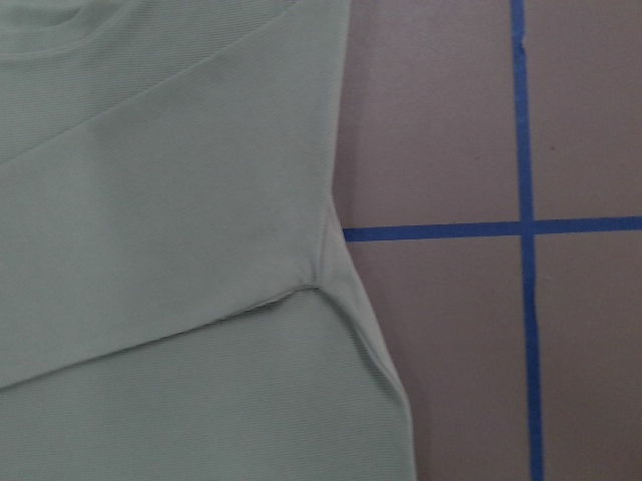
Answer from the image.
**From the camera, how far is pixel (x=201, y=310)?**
Approx. 328 millimeters

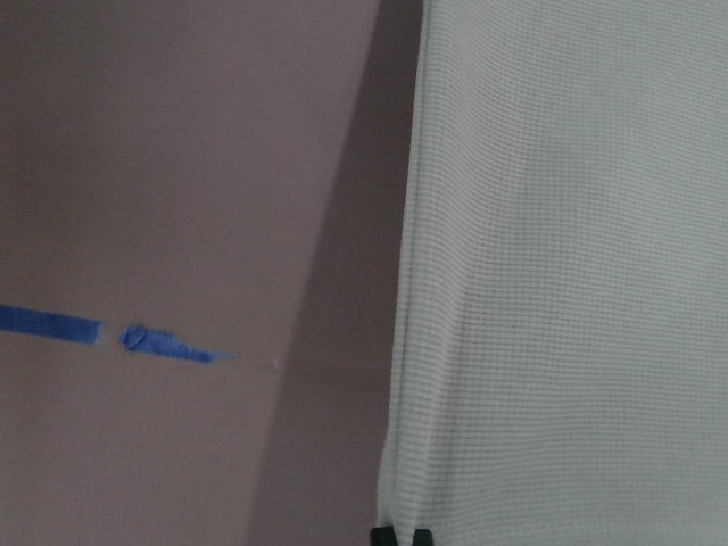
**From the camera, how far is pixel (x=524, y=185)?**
Approx. 214 millimeters

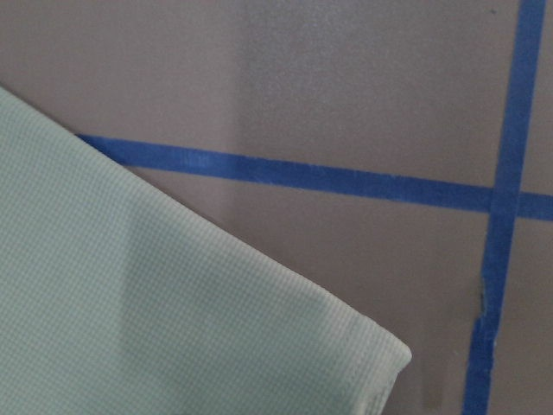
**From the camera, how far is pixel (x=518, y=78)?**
Approx. 154 millimeters

